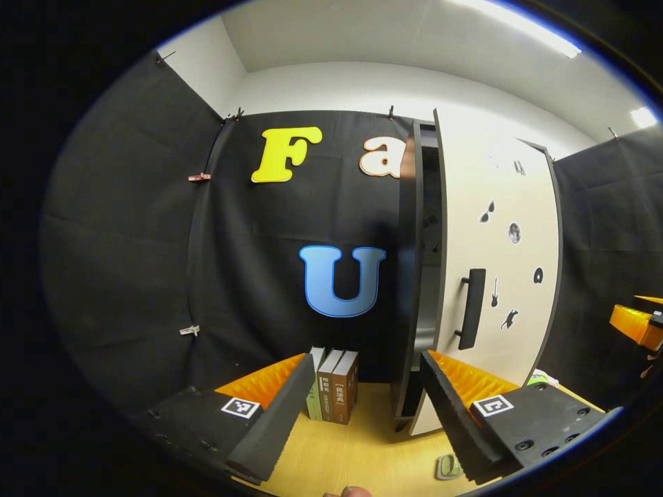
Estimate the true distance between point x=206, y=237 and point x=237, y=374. It's about 692mm.
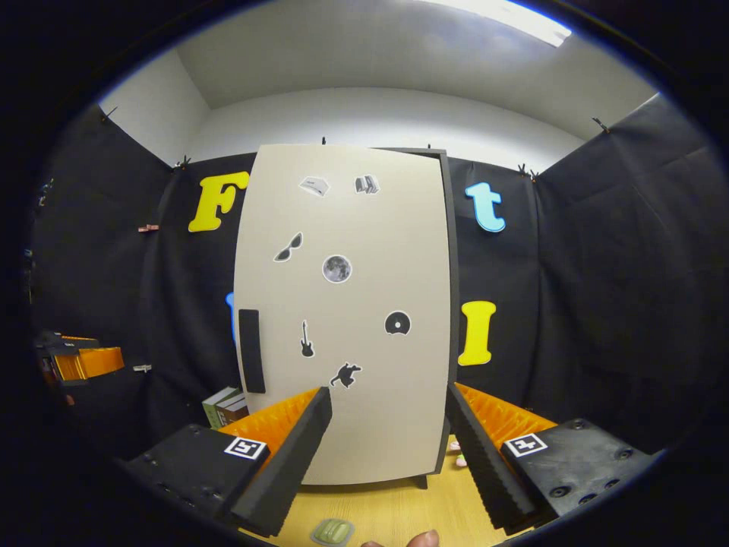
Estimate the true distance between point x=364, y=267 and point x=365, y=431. It's about 354mm.
